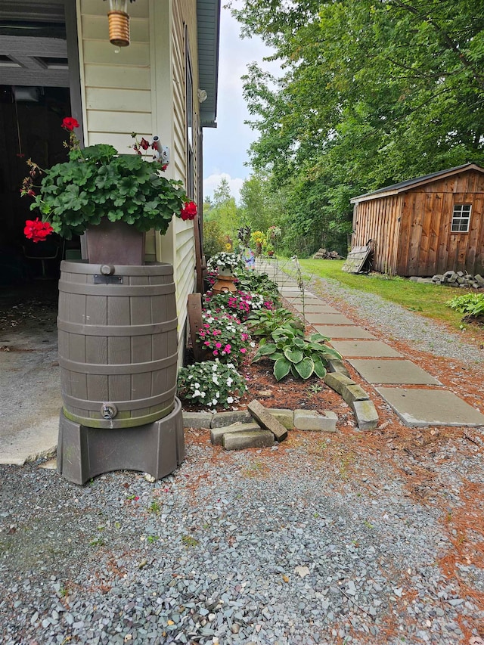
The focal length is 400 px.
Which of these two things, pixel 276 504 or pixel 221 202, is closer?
pixel 276 504

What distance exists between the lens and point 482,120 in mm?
9477

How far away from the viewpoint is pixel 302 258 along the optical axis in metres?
20.0

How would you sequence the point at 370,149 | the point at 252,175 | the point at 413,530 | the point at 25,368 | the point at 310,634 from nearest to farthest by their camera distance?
the point at 310,634 → the point at 413,530 → the point at 25,368 → the point at 370,149 → the point at 252,175

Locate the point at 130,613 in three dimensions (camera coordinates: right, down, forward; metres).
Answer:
(-0.33, 0.86, 1.17)

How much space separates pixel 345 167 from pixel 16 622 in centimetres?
1680

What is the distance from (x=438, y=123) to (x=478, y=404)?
8265mm

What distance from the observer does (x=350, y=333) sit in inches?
181

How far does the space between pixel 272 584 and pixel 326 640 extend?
23cm

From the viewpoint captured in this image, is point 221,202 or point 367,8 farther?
point 221,202

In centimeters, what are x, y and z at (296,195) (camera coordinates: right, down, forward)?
(267, -627, 1970)

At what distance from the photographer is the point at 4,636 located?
3.56ft

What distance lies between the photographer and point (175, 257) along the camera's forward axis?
242 cm

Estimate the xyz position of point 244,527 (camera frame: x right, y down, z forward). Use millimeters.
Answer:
(10, 795, 1550)

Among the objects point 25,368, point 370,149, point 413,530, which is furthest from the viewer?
point 370,149

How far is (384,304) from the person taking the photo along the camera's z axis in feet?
22.1

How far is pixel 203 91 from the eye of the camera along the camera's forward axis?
6180 mm

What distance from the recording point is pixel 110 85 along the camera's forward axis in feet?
6.70

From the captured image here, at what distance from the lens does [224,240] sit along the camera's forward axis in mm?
8297

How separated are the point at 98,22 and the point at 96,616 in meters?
2.51

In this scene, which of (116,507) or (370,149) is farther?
(370,149)

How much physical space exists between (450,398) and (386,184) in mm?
14757

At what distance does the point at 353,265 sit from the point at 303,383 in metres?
9.74
